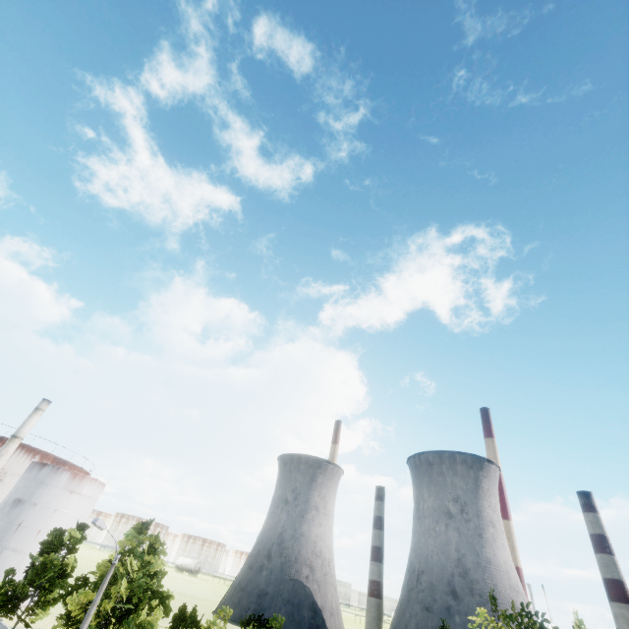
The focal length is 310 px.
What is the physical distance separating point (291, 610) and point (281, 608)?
8.22 ft

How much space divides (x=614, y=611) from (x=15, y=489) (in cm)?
11035

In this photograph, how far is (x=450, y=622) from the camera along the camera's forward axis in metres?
60.8

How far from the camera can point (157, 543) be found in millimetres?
23562

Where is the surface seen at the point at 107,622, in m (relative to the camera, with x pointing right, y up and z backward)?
(-13.51, -20.11, -20.53)

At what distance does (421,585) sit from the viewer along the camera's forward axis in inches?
2707

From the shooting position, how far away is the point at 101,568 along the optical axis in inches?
859

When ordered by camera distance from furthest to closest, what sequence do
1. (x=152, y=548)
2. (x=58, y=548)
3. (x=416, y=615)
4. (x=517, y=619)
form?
1. (x=416, y=615)
2. (x=58, y=548)
3. (x=152, y=548)
4. (x=517, y=619)

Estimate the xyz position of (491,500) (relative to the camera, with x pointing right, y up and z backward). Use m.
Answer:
(44.07, -46.26, -78.12)

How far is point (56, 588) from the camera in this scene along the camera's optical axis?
2759 cm

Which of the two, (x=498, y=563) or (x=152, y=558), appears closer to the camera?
(x=152, y=558)

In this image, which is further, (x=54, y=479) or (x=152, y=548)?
(x=54, y=479)

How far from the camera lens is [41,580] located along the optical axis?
26.7 m

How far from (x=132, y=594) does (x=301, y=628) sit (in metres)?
82.0

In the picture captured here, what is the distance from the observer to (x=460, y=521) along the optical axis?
7375 cm

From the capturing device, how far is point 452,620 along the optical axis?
6091cm

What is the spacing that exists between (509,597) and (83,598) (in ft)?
264

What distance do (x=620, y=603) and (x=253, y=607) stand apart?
78.7m

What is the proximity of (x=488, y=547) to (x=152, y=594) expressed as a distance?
244ft

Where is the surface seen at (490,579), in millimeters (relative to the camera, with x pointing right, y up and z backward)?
(36706, -55111, -65438)

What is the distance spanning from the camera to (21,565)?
46.4 meters

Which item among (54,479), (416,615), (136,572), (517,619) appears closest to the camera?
(517,619)

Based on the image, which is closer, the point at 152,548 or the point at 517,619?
the point at 517,619
